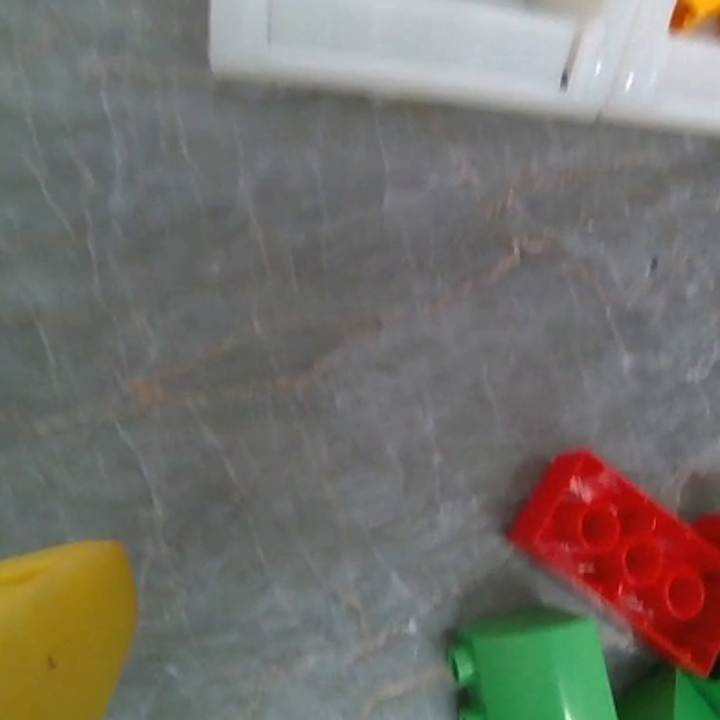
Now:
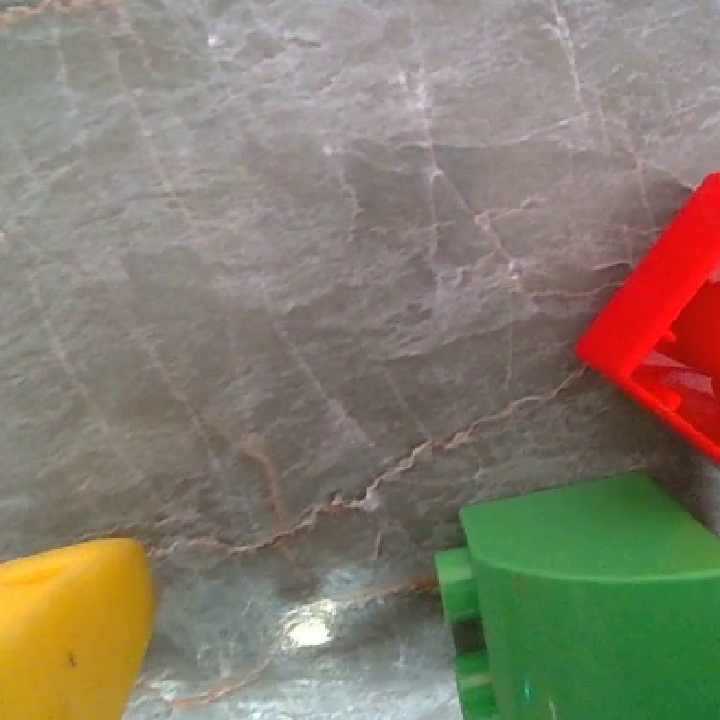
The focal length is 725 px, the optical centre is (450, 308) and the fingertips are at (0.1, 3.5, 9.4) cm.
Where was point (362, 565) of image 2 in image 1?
[408, 665]
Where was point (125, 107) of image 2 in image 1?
[298, 431]
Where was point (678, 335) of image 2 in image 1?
[552, 527]
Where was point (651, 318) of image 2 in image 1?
[539, 521]
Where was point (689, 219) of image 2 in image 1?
[550, 475]
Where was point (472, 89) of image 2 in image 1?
[452, 419]
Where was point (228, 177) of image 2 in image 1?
[344, 462]
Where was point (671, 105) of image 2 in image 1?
[539, 423]
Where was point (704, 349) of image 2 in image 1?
[564, 532]
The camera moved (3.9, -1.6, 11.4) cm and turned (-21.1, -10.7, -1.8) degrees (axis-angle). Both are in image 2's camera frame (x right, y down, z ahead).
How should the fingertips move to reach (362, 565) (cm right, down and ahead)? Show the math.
Match in image 1: (408, 665)
Lens distortion: small
Corrected for the turn = (408, 665) rotated by (21.1, 10.7, 1.8) degrees = (537, 374)
Disparity in y = 374 - 565 = -191 px
Pixels from centre = 374 - 308 = 66 px
Depth = (focal length * move down - pixels from centre * move ahead) / disparity = (725 * (-1.6) - 66 * 11.4) / (-191) = (-1160 - 752.4) / (-191) = -1912.4 / (-191) = 10.0 cm
Right of the camera = (x - centre x) * depth / focal length = (362 - 450) * 10.0 / 725 = -1.2 cm
Down from the camera = (y - centre y) * depth / focal length = (565 - 308) * 10.0 / 725 = 3.5 cm
Offset = (right, down, depth) - fingertips = (-1.2, 3.5, 10.0) - (0.1, 3.5, 9.4) = (-1.3, 0.0, 0.6) cm
Between the fingers? maybe
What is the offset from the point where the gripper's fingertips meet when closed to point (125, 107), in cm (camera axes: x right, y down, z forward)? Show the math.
Match in image 1: (298, 431)
Lens distortion: small
Corrected for the turn = (298, 431) rotated by (21.1, 10.7, 1.8) degrees = (437, 158)
Disparity in x = 437 - 125 = 312 px
Pixels from centre = 437 - 450 = -13 px
Depth = (focal length * move right - pixels from centre * move ahead) / disparity = (725 * 3.9 - (-13) * 11.4) / 312 = (2827.5 - (-148.2)) / 312 = 2975.7 / 312 = 9.5 cm
Right of the camera = (x - centre x) * depth / focal length = (125 - 450) * 9.5 / 725 = -4.3 cm
Down from the camera = (y - centre y) * depth / focal length = (107 - 308) * 9.5 / 725 = -2.6 cm
Offset = (right, down, depth) - fingertips = (-4.3, -2.6, 9.5) - (0.1, 3.5, 9.4) = (-4.4, -6.1, 0.1) cm
Between the fingers? no
